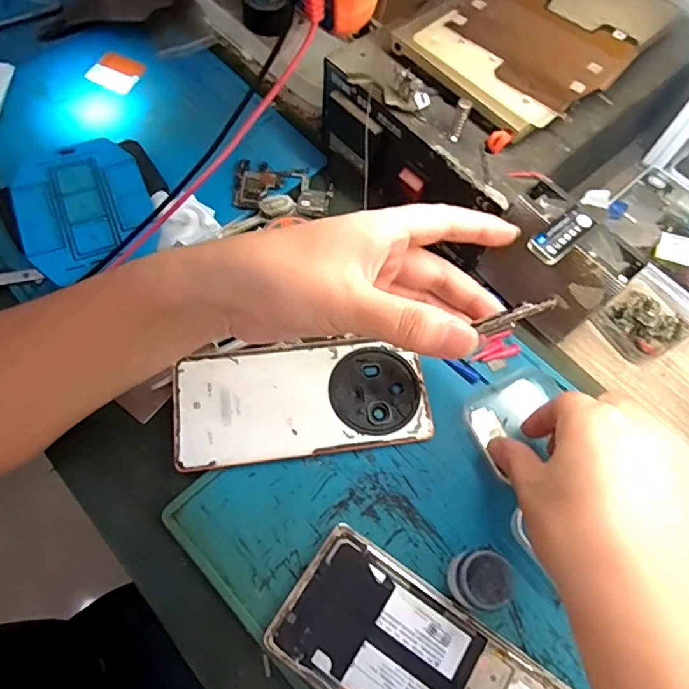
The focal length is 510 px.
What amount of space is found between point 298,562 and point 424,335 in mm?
160

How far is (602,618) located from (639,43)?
355mm

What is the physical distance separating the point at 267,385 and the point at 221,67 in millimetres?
311

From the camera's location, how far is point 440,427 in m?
0.33

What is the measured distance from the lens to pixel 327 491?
31.0 cm

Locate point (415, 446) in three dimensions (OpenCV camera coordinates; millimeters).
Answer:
(45, 65, 324)

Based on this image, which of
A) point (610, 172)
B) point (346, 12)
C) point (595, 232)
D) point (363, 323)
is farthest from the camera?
point (610, 172)

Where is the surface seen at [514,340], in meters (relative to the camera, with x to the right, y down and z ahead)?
(0.118, -0.002, 0.353)

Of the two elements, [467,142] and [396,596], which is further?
[467,142]

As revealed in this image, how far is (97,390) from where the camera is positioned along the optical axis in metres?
0.27

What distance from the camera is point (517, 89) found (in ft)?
1.04

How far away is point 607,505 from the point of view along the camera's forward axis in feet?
0.70

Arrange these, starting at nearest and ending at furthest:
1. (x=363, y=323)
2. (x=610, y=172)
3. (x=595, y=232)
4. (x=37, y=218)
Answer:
(x=363, y=323) → (x=595, y=232) → (x=37, y=218) → (x=610, y=172)

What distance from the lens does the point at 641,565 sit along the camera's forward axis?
199 mm

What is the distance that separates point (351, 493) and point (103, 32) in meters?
0.45

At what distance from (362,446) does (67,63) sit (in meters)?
0.42

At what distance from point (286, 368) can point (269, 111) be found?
0.24 m

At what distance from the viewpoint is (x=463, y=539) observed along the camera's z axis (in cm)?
30.3

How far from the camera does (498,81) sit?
0.32 meters

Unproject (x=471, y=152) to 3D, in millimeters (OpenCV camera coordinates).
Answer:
(80, -121, 320)

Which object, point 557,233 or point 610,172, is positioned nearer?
point 557,233

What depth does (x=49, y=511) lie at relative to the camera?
1.05 meters
